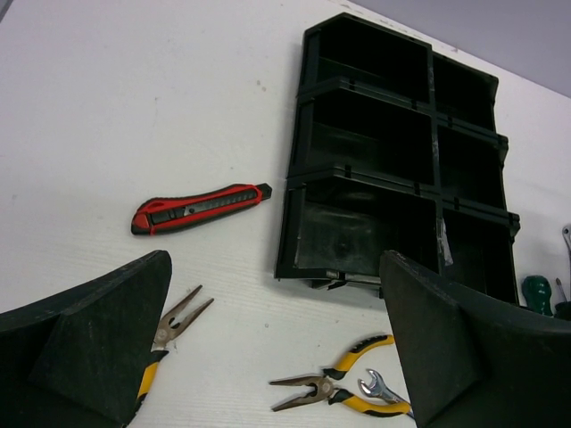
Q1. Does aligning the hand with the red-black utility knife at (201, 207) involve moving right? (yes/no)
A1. no

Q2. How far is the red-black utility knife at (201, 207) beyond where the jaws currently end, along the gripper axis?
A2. approx. 166 mm

